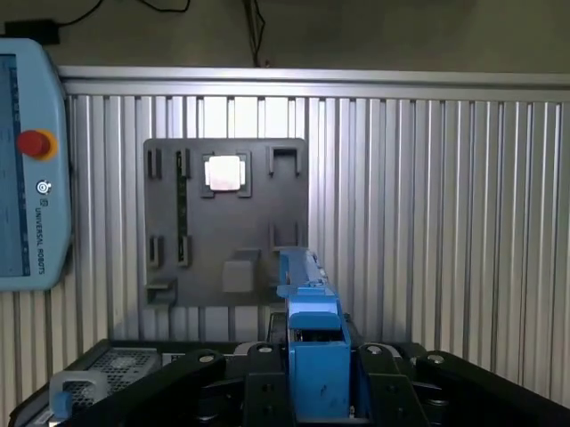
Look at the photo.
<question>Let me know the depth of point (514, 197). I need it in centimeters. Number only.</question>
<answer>46.9</answer>
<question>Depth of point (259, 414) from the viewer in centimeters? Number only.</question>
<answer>7.3</answer>
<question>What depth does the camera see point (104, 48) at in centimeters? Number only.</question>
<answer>123.6</answer>
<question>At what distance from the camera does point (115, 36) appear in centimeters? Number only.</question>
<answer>123.6</answer>
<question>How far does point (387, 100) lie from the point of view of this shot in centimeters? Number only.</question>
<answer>45.8</answer>
